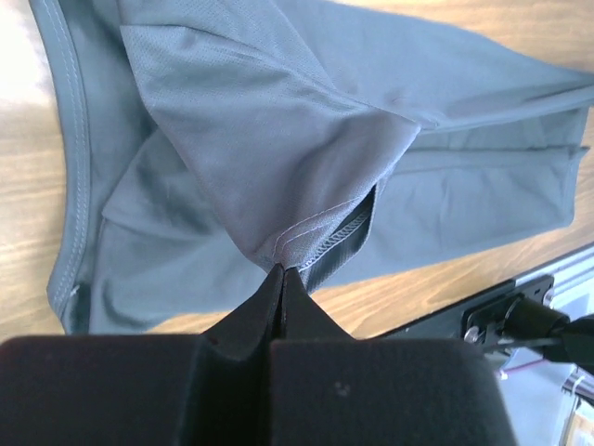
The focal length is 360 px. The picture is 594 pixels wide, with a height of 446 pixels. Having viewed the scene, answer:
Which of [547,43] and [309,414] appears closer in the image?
[309,414]

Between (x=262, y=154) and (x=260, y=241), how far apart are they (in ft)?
0.22

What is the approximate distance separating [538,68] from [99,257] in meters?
0.46

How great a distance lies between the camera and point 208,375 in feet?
0.13

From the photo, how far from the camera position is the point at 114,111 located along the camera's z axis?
0.20m

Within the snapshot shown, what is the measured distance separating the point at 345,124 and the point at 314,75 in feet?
0.13

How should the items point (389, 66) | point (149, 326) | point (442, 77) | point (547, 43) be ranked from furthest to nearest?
point (547, 43) → point (442, 77) → point (389, 66) → point (149, 326)

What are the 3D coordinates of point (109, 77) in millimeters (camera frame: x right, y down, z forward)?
(-104, -82, 196)

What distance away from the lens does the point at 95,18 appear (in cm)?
18.6

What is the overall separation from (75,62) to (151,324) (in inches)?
6.30

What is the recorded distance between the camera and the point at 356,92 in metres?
0.28

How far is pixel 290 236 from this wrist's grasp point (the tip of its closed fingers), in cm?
1.7

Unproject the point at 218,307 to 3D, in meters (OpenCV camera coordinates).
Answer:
(-0.059, 0.058, 0.263)

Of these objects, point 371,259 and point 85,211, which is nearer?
point 85,211

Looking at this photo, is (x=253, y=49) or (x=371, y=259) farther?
(x=371, y=259)

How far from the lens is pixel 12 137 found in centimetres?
18.4

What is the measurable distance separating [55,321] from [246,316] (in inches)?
7.41

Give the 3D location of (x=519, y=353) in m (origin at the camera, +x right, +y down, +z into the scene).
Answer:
(0.337, 0.193, 0.551)

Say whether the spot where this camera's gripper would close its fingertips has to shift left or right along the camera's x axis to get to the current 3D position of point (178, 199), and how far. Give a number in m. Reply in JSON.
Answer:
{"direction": "left", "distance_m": 0.070}

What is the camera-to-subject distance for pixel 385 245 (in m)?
0.34

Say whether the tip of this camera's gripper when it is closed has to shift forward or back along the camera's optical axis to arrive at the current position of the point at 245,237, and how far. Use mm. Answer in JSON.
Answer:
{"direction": "forward", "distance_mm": 27}

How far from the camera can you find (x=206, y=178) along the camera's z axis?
0.20 m

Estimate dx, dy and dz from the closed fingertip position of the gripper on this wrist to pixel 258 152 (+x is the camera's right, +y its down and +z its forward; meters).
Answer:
(-0.018, -0.063, 0.067)

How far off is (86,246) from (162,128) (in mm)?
81

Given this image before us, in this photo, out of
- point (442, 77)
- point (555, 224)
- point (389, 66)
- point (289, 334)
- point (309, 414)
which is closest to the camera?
point (309, 414)

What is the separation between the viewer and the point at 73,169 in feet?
0.66

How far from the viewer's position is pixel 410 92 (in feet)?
1.00
